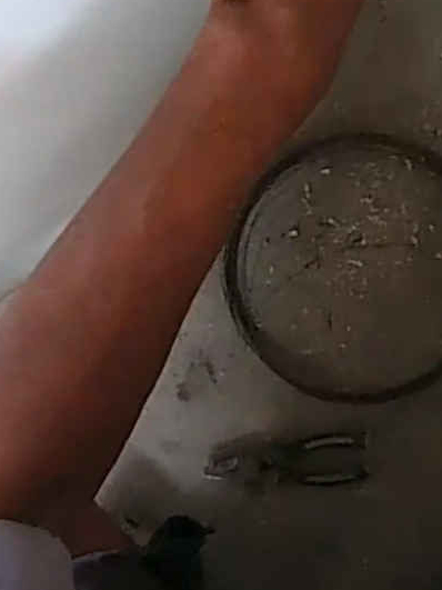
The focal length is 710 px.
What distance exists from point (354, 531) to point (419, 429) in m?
0.127

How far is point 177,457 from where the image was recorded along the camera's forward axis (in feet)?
2.500

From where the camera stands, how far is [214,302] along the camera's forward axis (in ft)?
2.569

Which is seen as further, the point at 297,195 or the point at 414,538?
the point at 297,195

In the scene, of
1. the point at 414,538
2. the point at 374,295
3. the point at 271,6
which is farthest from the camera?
the point at 374,295

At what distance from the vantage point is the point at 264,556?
0.715 meters

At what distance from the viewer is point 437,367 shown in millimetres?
741

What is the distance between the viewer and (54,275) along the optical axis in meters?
0.299

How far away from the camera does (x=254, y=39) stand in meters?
0.283

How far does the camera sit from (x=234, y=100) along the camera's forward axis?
288 millimetres

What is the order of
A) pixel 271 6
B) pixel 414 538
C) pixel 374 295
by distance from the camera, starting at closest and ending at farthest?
pixel 271 6 → pixel 414 538 → pixel 374 295

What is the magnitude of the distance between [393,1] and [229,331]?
1.357 ft

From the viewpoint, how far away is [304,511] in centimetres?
72.4

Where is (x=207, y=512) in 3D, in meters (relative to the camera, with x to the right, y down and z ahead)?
(-0.014, 0.230, 0.740)

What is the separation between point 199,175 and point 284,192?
1.713 ft

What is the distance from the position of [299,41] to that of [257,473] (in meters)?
0.540

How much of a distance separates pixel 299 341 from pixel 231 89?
0.507 meters

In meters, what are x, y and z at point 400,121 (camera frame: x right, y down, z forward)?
(0.201, -0.192, 0.796)

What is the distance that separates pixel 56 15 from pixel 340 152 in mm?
521

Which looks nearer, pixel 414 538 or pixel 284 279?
pixel 414 538

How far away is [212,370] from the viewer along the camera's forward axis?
0.773 meters

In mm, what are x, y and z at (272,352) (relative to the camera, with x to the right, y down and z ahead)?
(57, 64, 770)

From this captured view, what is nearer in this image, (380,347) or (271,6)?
(271,6)
